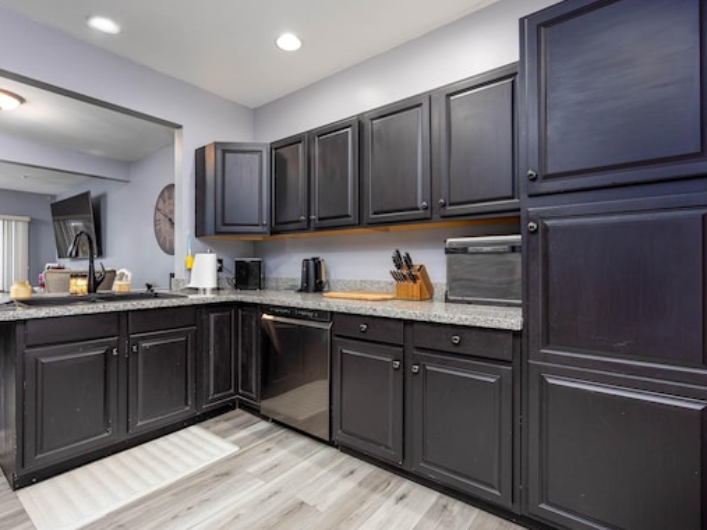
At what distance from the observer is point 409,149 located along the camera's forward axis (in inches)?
91.1

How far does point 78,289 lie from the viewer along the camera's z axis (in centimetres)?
274

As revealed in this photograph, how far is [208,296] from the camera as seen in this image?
104 inches

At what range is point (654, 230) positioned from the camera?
54.3 inches

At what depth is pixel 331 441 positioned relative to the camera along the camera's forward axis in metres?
2.28

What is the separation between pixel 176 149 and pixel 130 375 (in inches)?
75.6

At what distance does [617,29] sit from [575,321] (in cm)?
109

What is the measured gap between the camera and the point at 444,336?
182 centimetres

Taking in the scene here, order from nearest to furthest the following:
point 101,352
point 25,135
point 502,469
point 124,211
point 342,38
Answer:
point 502,469 → point 101,352 → point 342,38 → point 25,135 → point 124,211

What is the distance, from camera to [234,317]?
2786 millimetres

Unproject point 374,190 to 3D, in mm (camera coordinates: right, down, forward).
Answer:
(127, -485, 2471)

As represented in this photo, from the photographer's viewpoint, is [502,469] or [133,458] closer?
[502,469]

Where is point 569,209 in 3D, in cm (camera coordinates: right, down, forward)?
(84, -21, 154)

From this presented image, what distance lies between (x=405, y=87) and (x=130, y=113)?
209cm

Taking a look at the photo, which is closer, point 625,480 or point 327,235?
point 625,480

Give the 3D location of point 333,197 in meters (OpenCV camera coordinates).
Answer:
(-0.15, -0.48, 2.68)

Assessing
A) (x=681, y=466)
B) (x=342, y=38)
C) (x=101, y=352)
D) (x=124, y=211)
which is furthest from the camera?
(x=124, y=211)

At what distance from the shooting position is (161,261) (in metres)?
5.00

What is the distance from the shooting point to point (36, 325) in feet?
5.94

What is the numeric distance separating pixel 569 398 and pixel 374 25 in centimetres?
243

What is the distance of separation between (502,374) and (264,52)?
105 inches

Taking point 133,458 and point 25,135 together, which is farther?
point 25,135

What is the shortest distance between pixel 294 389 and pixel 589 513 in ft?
5.28
